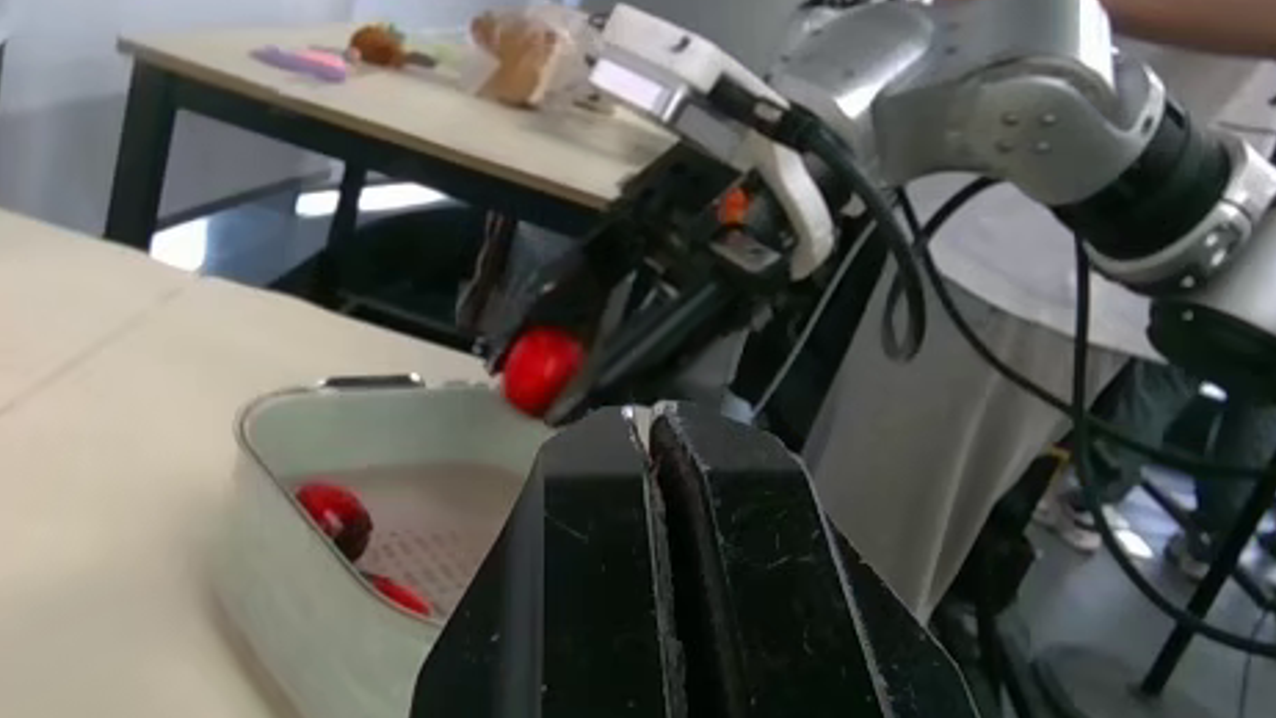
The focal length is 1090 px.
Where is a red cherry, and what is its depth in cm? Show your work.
Pixel: (548, 354)
Edge pixels: (512, 401), (564, 333)
Size in the image = √((564 - 512)² + (401 - 333)²) = 86 px
Real size ≈ 2.8 cm
Distance from the camera = focal length × real size / size in the image = 1090 × 2.8 / 86 = 35.5 cm
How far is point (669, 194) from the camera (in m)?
0.34
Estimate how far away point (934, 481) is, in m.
1.05
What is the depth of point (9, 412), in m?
0.48
